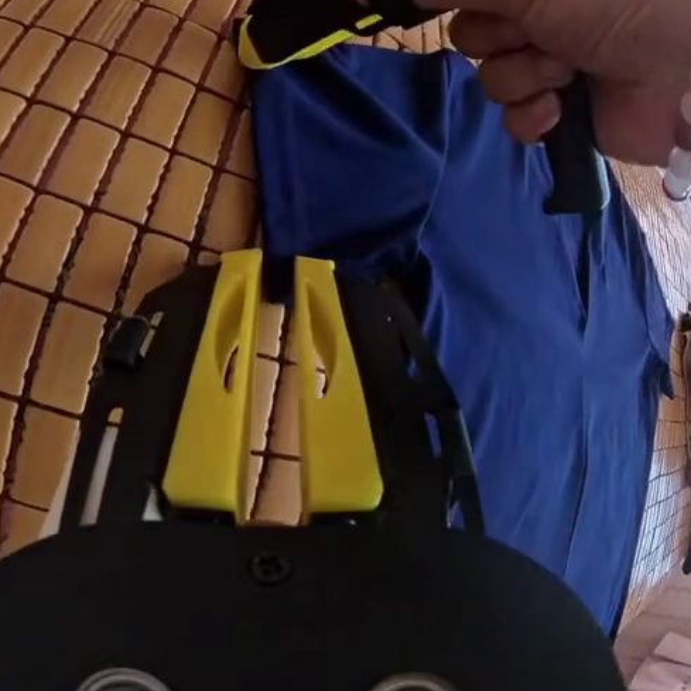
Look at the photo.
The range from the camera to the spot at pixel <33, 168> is 0.119 m.
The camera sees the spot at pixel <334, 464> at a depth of 0.073 m.
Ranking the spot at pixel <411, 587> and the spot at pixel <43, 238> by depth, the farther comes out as the spot at pixel <43, 238>.
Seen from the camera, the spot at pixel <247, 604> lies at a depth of 0.049 m.
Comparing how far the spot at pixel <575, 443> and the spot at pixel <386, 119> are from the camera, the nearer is the spot at pixel <386, 119>.
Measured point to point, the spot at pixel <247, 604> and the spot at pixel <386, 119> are 0.233 m apart.
